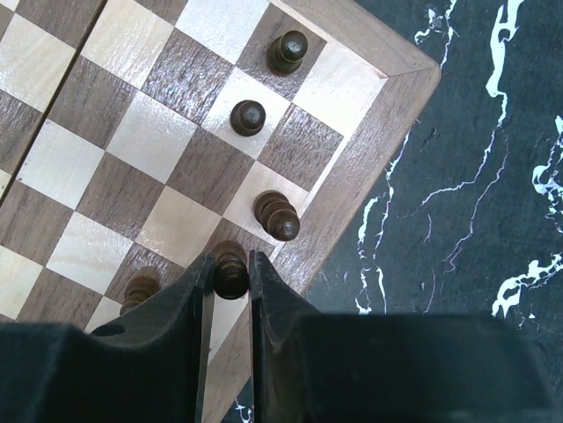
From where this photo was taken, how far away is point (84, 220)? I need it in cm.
Looks like 16.6 centimetres.
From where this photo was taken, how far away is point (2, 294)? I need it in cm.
Looks like 16.5 centimetres.
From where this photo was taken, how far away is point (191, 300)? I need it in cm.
Looks like 9.7 centimetres.
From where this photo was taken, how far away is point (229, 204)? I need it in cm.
Looks like 17.7 centimetres.
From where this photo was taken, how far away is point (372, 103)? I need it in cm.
Looks like 18.1 centimetres.
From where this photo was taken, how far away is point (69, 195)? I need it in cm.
Looks like 16.3 centimetres.
